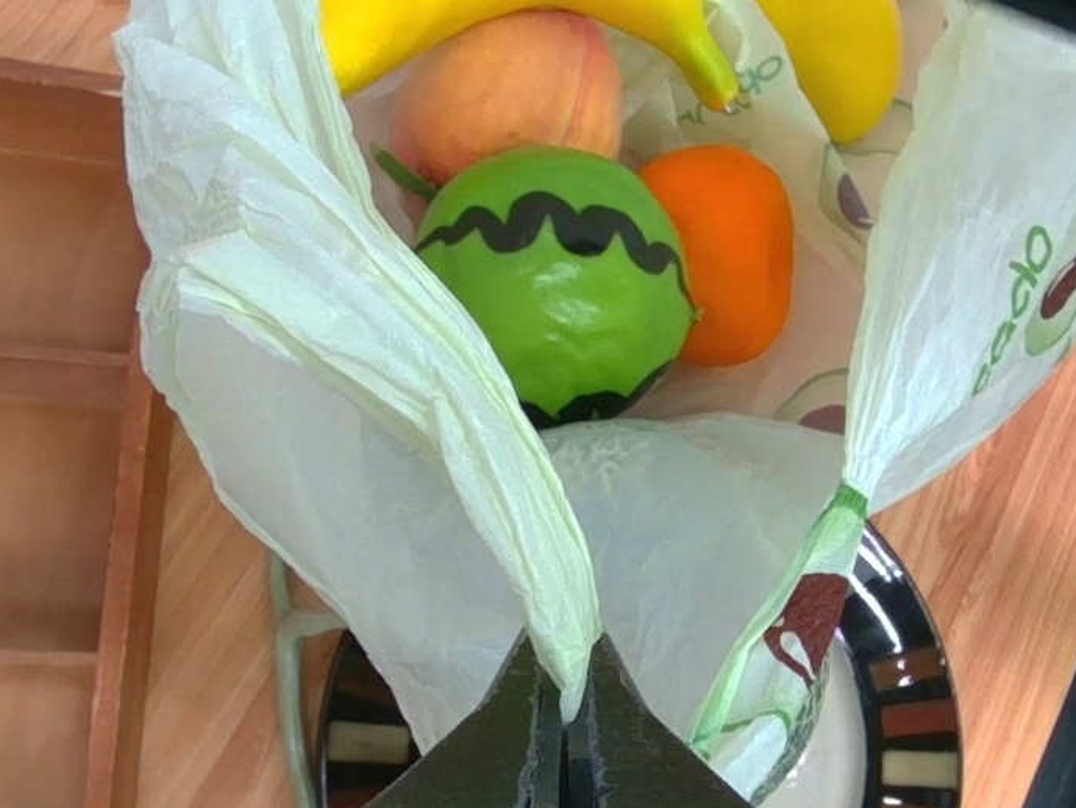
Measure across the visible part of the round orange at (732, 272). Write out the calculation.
Actual size ≈ 7.1 cm
Endpoints: (705, 146), (751, 358)
Apparent size = sqrt((751 - 705)^2 + (358 - 146)^2) = 217 px
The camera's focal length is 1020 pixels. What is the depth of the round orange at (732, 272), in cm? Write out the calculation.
Depth = focal length * actual size / apparent size = 1020 * 7.1 / 217 = 33.4 cm
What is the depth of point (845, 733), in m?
0.37
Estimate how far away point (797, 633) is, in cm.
16.1
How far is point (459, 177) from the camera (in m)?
0.28
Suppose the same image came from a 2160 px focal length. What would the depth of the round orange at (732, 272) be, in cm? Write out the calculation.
Depth = focal length * actual size / apparent size = 2160 * 7.1 / 217 = 70.7 cm
